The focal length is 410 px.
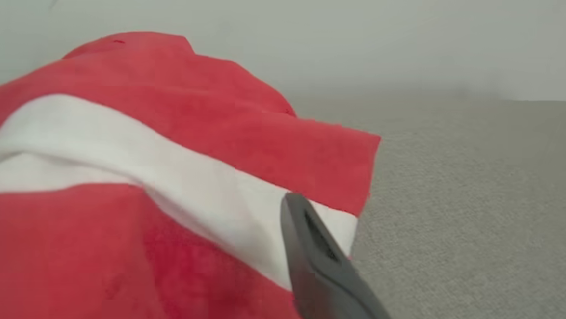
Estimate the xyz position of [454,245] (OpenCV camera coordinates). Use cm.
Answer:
(9.0, 4.6, 23.4)

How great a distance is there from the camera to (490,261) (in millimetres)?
233

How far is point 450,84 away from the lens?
664 millimetres

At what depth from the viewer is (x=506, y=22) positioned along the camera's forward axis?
0.630 m

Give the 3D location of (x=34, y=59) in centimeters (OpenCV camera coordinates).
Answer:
(-23.0, -9.4, 34.5)

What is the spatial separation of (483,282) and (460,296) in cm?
2.0

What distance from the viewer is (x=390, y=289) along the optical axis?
197 mm

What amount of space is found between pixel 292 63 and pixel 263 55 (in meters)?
0.042

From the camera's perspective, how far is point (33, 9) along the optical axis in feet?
1.041

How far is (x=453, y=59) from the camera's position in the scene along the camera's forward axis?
63.3cm

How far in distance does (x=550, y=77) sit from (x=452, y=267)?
0.711 m

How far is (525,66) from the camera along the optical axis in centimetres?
73.6

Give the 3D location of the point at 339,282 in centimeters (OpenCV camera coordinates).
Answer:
(1.0, 2.4, 8.0)

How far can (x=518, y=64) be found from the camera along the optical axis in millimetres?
723

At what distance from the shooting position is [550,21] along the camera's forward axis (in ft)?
2.181
